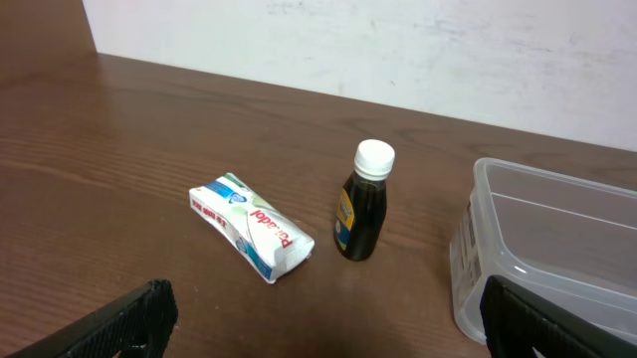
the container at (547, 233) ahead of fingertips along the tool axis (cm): 18.1
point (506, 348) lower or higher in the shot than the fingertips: lower
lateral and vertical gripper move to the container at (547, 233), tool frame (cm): right 21.6, then down 10.7
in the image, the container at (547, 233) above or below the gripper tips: above
